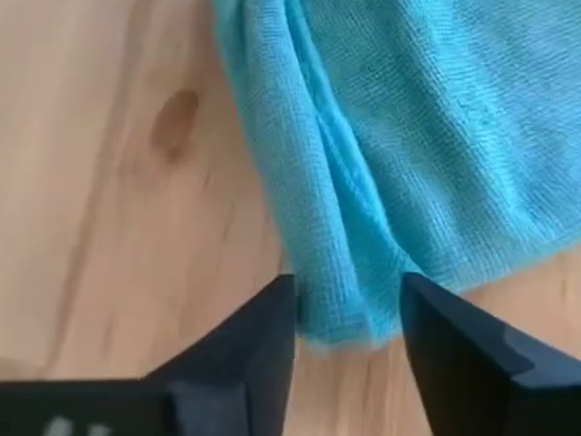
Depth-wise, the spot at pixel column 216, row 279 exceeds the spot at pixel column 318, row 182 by 0.027 m.
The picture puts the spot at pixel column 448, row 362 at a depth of 0.076 m.
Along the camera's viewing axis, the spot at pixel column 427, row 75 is 0.133 m out.
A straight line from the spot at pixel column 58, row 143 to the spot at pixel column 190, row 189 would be 0.064 m long.
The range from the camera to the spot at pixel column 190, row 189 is 0.159 m.
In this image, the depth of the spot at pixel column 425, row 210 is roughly 0.124 m.
